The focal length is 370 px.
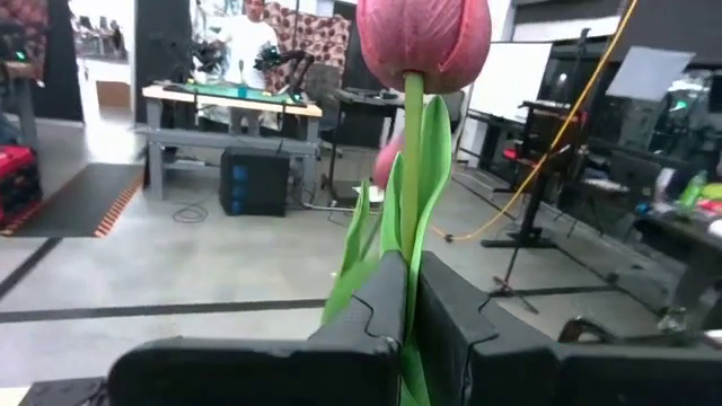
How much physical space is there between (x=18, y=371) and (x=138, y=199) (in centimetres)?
171.2

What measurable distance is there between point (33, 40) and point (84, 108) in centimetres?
126.1

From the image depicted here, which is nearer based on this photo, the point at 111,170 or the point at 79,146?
the point at 111,170

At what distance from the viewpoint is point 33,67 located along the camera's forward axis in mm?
2792

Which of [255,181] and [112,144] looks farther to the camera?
[112,144]

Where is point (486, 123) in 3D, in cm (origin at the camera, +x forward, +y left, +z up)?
(496.0, -166.2, 113.1)

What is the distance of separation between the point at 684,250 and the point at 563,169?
3.443 feet

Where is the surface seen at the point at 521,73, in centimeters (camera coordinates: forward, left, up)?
(429.8, -185.9, 157.2)

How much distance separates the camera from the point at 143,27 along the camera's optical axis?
4.16 metres

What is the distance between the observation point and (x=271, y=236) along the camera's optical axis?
2.60m

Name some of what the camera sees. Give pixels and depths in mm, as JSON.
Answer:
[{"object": "mauve tulip", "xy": [423, 41], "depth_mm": 97}]

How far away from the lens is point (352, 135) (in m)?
4.69

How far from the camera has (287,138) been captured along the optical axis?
3.06 metres

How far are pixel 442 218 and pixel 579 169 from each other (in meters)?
1.44

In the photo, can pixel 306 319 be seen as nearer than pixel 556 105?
Yes

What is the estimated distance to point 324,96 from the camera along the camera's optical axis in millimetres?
3214

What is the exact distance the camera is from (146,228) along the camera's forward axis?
7.983 ft

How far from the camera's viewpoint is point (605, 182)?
7.153ft
